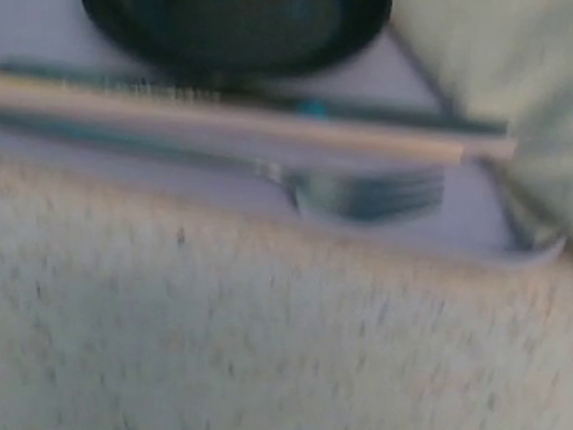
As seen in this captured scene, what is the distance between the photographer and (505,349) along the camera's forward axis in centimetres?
25.7

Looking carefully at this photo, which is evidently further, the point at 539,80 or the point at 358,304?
the point at 539,80

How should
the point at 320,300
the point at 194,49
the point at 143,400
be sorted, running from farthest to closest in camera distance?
the point at 194,49 > the point at 320,300 > the point at 143,400

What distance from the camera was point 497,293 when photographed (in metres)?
0.272

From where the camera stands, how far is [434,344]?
0.255 meters

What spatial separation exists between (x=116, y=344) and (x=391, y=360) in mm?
96

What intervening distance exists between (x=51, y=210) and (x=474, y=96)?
188 mm

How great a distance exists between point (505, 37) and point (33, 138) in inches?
8.53

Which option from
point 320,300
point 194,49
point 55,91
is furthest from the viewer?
point 194,49

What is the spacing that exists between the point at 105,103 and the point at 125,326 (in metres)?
0.102

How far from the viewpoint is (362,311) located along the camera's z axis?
0.260m

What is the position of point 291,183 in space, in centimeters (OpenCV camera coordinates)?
(0.2, -1.3, 28.1)

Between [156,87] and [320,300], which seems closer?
[320,300]

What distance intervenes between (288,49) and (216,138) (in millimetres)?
63

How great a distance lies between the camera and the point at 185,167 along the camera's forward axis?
0.287 metres

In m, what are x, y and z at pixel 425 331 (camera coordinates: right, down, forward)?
(0.051, 0.043, 0.258)

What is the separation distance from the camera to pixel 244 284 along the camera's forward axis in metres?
0.262

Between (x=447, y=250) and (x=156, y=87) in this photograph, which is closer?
(x=447, y=250)

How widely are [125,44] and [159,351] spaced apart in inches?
5.37

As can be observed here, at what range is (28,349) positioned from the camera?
0.776ft

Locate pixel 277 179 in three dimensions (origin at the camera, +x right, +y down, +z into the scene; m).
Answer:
(-0.004, -0.014, 0.284)

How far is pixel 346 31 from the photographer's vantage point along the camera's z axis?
340 millimetres

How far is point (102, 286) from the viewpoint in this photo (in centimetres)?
25.4
